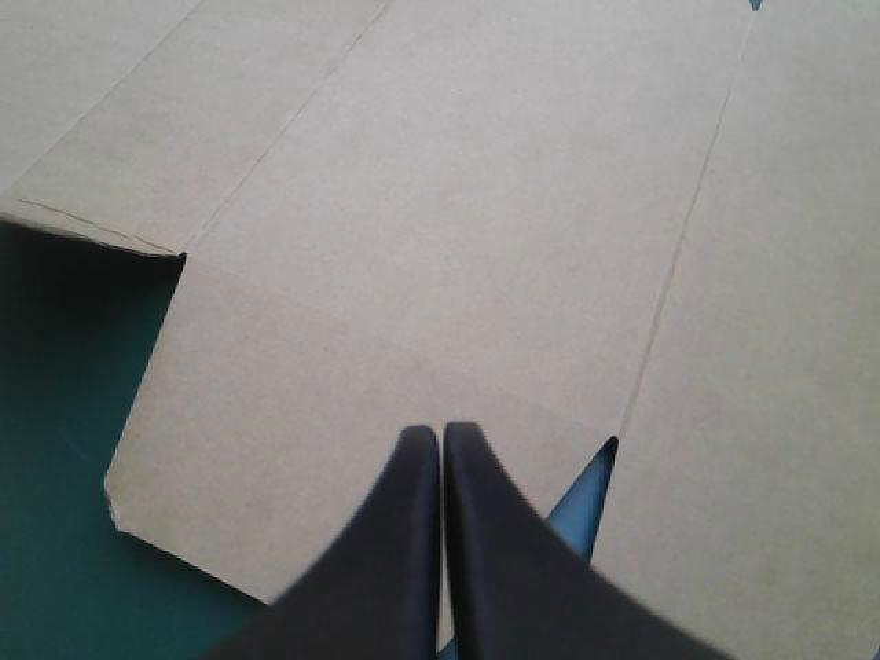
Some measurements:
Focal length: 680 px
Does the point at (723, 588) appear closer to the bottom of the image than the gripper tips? Yes.
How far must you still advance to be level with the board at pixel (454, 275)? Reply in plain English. Around 15.5 cm forward.
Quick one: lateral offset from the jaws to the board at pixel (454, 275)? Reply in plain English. 0.7 cm right, roughly.
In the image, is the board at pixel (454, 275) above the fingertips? Yes.
